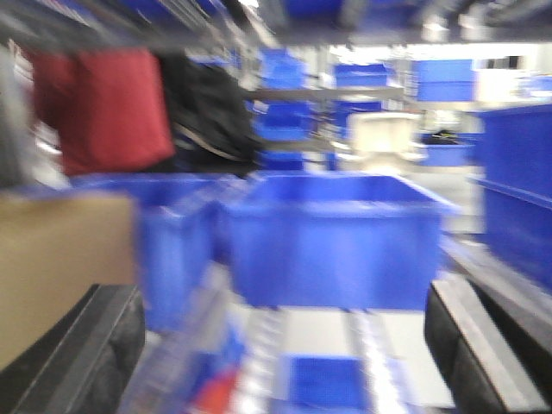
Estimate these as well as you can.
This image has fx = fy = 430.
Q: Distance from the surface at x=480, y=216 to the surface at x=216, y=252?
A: The Euclidean distance from the surface at x=216, y=252 to the surface at x=480, y=216 measures 62.4 cm.
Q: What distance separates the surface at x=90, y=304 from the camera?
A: The surface at x=90, y=304 has a depth from the camera of 10.6 cm.
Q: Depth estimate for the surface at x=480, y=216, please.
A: Relative to the camera, the surface at x=480, y=216 sits at a depth of 99.9 cm.
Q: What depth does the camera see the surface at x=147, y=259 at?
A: Seen from the camera, the surface at x=147, y=259 lies at a depth of 58.4 cm.
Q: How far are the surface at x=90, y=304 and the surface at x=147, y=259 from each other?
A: The segment joining the surface at x=90, y=304 and the surface at x=147, y=259 has a length of 49.9 cm.
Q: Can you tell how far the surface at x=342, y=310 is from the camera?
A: The camera's distance to the surface at x=342, y=310 comes out to 66.0 cm.
